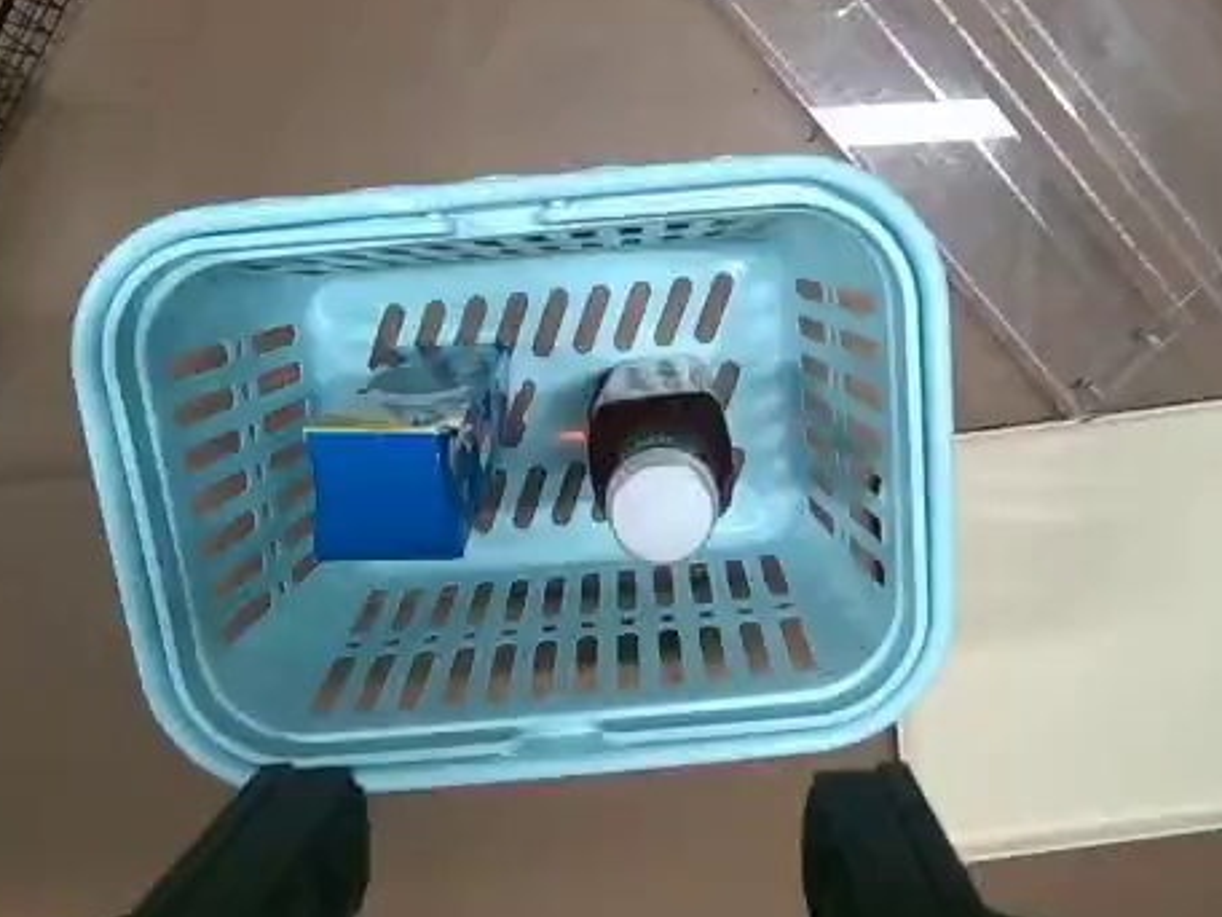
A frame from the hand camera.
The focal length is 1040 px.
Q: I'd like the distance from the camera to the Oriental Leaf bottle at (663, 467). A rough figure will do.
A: 37 cm.
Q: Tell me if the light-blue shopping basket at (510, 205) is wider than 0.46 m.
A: Nope.
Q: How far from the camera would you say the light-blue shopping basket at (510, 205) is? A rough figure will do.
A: 37 cm.
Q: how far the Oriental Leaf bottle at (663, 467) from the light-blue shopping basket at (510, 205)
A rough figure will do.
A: 11 cm.
